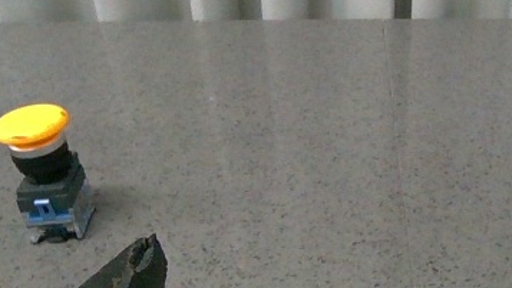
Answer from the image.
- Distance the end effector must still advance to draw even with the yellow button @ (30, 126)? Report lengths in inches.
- It's 7.5 in.
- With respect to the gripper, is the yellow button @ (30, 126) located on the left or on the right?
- For the yellow button @ (30, 126), it's left.
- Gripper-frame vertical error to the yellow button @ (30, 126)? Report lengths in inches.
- You'd move 3.4 in down.
